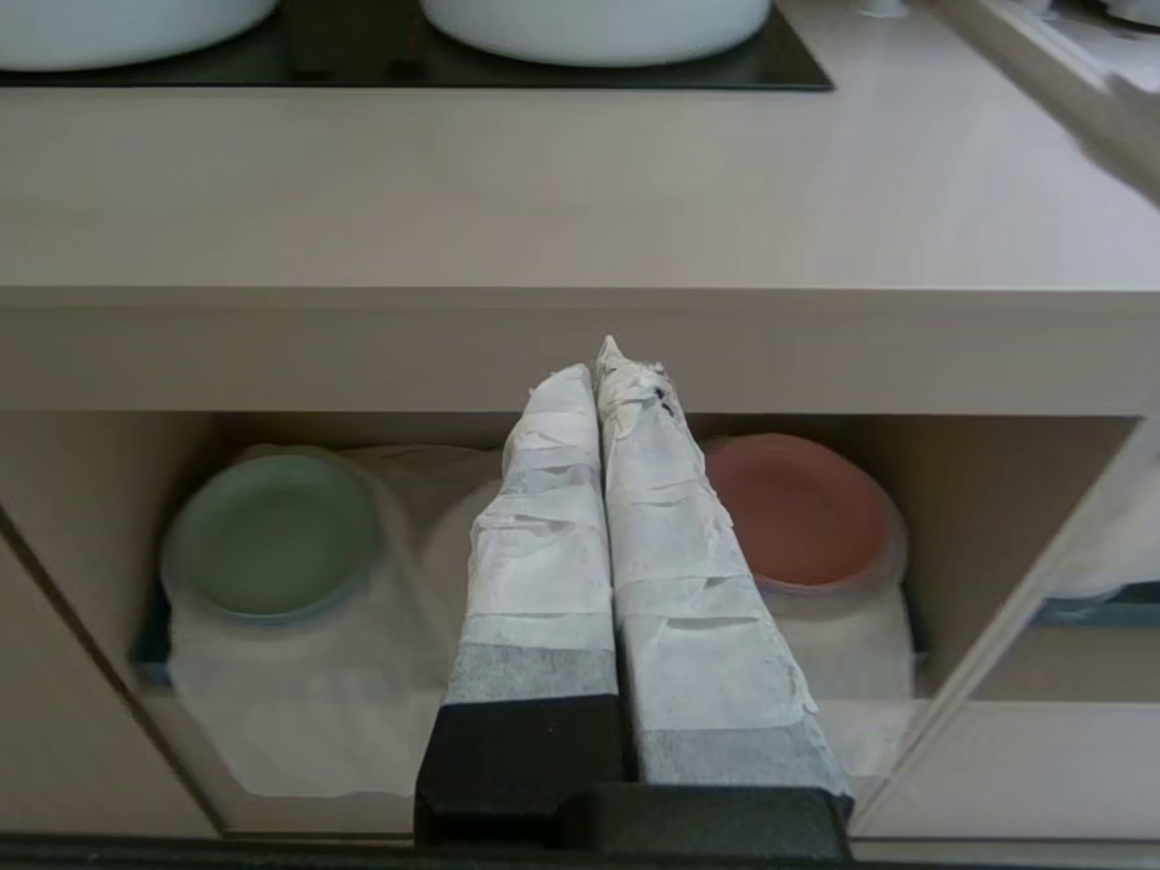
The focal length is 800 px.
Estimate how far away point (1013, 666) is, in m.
0.797
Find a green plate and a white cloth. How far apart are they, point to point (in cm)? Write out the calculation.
Green plate: pixel (274, 533), depth ≈ 82.5 cm
White cloth: pixel (292, 697), depth ≈ 76.5 cm
Offset across the image ≈ 15.4 cm
Depth offset = 82.5 − 76.5 = 6.0 cm
Total distance = √(offset across the image² + depth offset²) = √(15.4² + 6.0²) = 16.5 cm
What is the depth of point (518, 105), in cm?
58.9
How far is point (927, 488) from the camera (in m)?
0.792
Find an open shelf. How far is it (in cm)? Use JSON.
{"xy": [985, 523], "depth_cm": 69.6}
